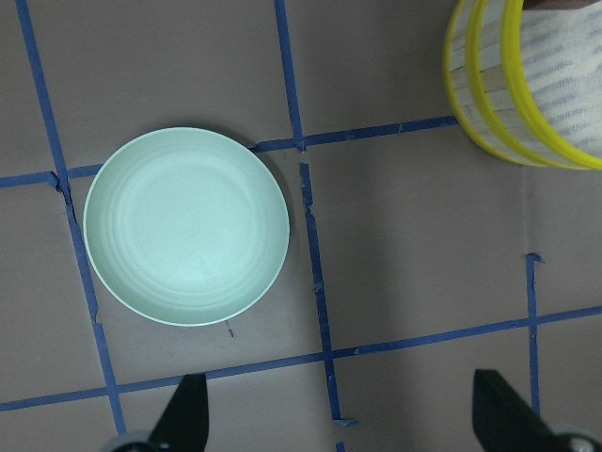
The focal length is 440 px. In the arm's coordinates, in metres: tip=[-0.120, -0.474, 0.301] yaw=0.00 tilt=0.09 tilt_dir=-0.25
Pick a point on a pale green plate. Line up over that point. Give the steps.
Pale green plate: pixel (186, 227)
Spot straight below the gripper: (293, 242)
Gap right in the image ~ -0.111 m
Gap up in the image ~ 0.020 m
Image right, in the arm's axes = (cos(yaw), sin(yaw)) = (cos(0.00), sin(0.00)) = (1.000, 0.000)
Image up, in the arm's axes = (-sin(yaw), cos(yaw)) = (0.000, 1.000)
Move = gap right * image right + gap up * image up = -0.111 * (1.000, 0.000) + 0.020 * (0.000, 1.000) = (-0.111, 0.020) m
Target = tip + move = (-0.120, -0.474) + (-0.111, 0.020) = (-0.231, -0.454) m
Length of the move = sqrt((-0.111)**2 + 0.020**2) = 0.113 m
Lined up before moving (within 0.02 m)? 0.113 >= 0.02, so no
